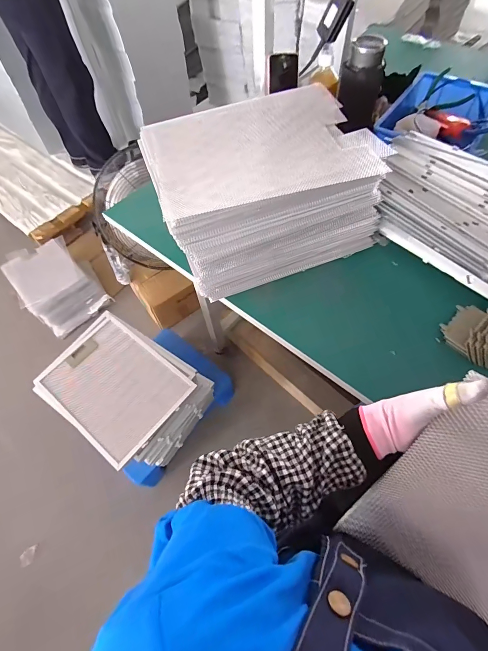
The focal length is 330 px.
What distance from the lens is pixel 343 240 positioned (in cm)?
62.7

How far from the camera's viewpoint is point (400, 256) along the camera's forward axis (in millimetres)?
647

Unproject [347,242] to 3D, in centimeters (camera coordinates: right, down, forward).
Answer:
(19.7, -15.9, 63.3)

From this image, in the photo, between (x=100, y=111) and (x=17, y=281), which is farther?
(x=100, y=111)

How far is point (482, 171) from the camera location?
560mm

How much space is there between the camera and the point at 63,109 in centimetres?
141.9

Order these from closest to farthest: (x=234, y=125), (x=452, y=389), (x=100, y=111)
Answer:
1. (x=452, y=389)
2. (x=234, y=125)
3. (x=100, y=111)

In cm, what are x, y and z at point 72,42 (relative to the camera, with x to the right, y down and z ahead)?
(-64.9, -107.3, 125.3)

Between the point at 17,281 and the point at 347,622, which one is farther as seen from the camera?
the point at 17,281

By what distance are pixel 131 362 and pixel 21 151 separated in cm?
170.9

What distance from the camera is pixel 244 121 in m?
0.57

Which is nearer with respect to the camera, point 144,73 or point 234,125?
point 234,125

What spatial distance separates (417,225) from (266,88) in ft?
1.47

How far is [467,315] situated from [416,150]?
12.45 inches

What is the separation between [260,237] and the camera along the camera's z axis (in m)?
0.54

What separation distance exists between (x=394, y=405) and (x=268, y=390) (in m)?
0.99

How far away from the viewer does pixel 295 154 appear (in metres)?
0.52

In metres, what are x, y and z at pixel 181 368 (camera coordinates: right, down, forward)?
(-0.165, 0.113, 0.871)

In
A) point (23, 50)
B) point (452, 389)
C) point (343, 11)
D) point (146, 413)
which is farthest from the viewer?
point (23, 50)

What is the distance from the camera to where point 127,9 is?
126.6cm

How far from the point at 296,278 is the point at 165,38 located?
55.10 inches

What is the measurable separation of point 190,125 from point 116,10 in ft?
3.82

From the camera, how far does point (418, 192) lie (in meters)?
0.60
